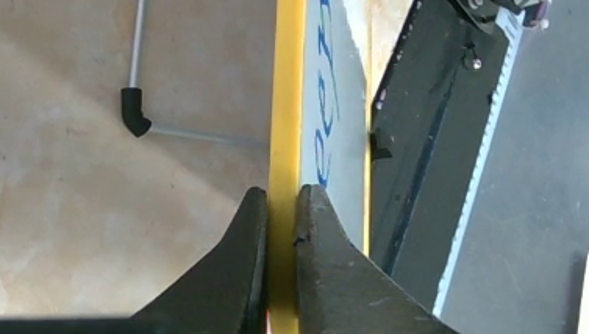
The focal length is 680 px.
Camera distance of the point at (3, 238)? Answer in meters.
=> Roughly 0.299 m.
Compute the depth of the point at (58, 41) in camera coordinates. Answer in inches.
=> The depth is 12.6 in.
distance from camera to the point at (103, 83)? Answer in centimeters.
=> Somewhere near 33.5 cm.
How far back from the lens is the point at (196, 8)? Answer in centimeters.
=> It's 37.6 cm away.
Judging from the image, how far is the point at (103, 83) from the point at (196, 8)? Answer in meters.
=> It comes to 0.074 m.
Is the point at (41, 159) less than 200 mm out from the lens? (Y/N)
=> N.
